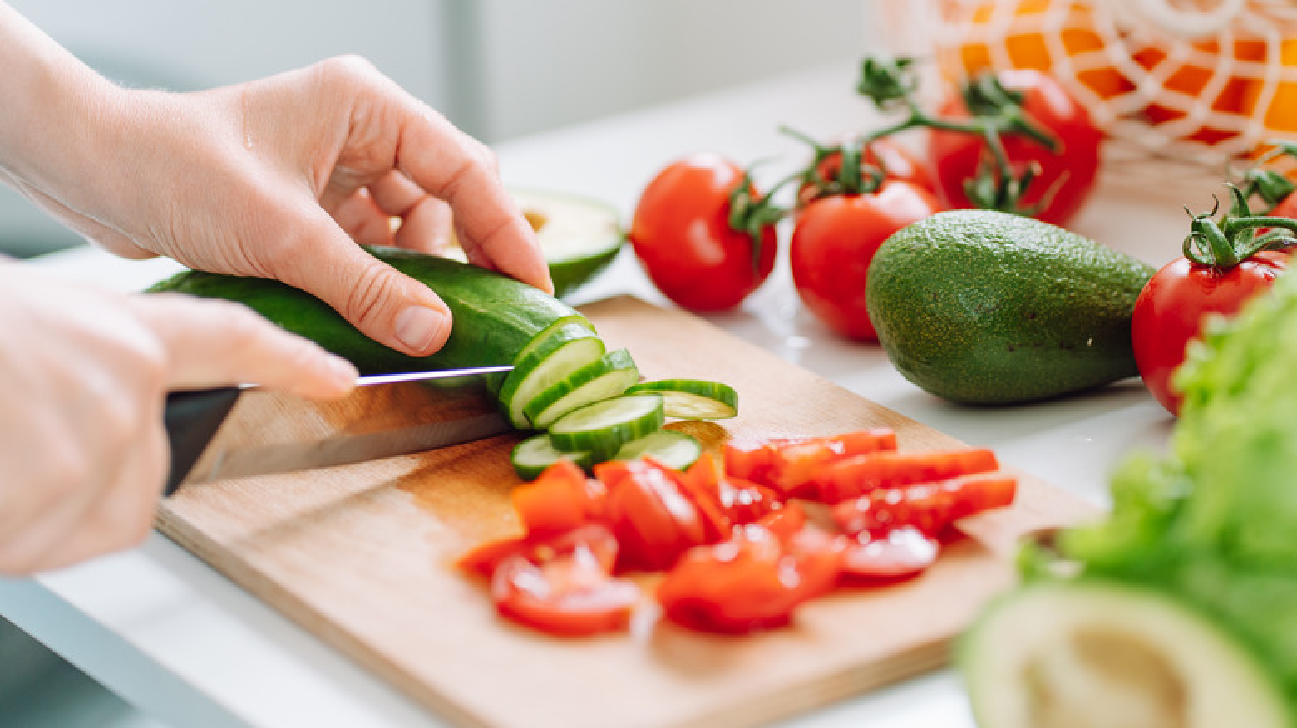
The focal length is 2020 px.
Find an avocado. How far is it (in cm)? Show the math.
Position in the image: (1001, 306)
Opposite edges: (865, 293), (1128, 319)
Size in the image = √((1128 - 865)² + (319 - 293)²) = 264 px
True size ≈ 10.1 cm
Distance = focal length × true size / size in the image = 2020 × 10.1 / 264 = 77.3 cm
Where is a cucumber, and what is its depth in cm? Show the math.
Position in the image: (459, 285)
Opposite edges: (150, 288), (586, 324)
Size in the image = √((586 - 150)² + (324 - 288)²) = 437 px
True size ≈ 17.1 cm
Distance = focal length × true size / size in the image = 2020 × 17.1 / 437 = 79.0 cm
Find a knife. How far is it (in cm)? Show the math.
Position in the image: (326, 426)
Opposite edges: (170, 442), (496, 406)
Size in the image = √((496 - 170)² + (442 - 406)²) = 328 px
True size ≈ 11.8 cm
Distance = focal length × true size / size in the image = 2020 × 11.8 / 328 = 72.7 cm
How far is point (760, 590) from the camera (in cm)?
62.2
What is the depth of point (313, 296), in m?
0.798
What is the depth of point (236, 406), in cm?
68.8
